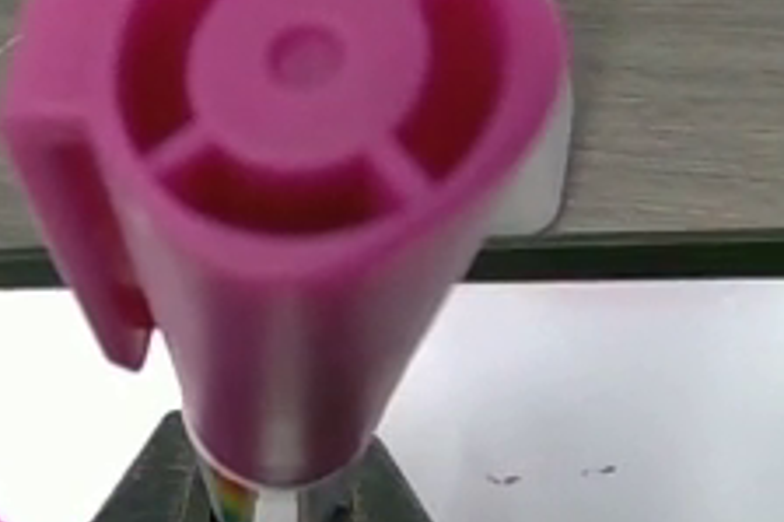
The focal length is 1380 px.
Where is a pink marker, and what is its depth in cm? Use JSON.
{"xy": [267, 124], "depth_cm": 5.3}
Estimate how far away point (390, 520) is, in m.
0.112
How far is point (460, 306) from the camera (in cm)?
18.4
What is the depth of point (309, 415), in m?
0.073
